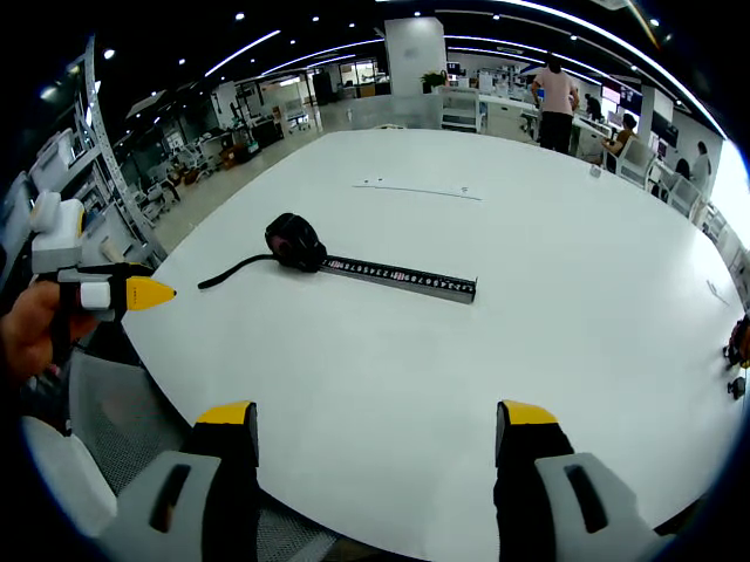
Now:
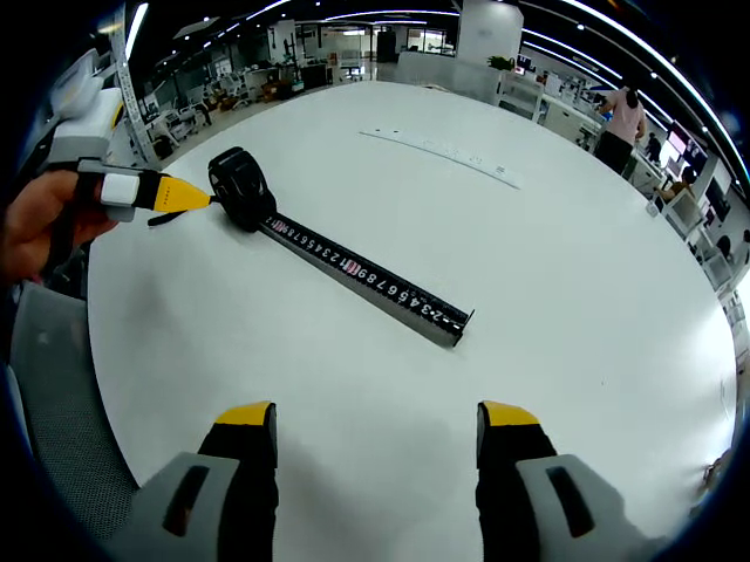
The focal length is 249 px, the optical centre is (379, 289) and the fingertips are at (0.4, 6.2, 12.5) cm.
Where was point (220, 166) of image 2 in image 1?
[284, 229]
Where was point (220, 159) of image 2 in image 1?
[280, 224]
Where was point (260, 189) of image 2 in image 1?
[315, 240]
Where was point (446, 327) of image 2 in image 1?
[465, 291]
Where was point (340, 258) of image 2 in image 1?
[389, 272]
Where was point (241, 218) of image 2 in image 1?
[303, 264]
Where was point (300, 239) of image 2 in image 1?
[356, 268]
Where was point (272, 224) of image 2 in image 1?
[329, 264]
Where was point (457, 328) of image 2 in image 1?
[471, 290]
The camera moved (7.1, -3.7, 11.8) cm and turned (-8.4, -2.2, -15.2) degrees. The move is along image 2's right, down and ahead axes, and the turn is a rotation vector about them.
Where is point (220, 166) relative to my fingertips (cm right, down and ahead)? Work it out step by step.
Match in image 1: (284, 229)
Lens distortion: too large to triangulate
Depth ≈ 19.1 cm
Right of the camera ≈ -16.0 cm
Down from the camera ≈ -12.4 cm
From the fingertips = (right, down, depth) − fingertips = (-16.0, -12.4, 19.1) − (0.4, 6.2, 12.5) = (-16.4, -18.6, 6.6) cm
If I closed now, would that point be between the fingertips? no
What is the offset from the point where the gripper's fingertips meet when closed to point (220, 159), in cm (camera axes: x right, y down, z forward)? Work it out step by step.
Match in image 1: (280, 224)
Lens distortion: too large to triangulate
Depth ≈ 19.3 cm
Right of the camera ≈ -16.5 cm
Down from the camera ≈ -13.4 cm
From the fingertips = (right, down, depth) − fingertips = (-16.5, -13.4, 19.3) − (0.4, 6.2, 12.5) = (-16.9, -19.6, 6.8) cm
If I closed now, would that point be between the fingertips? no
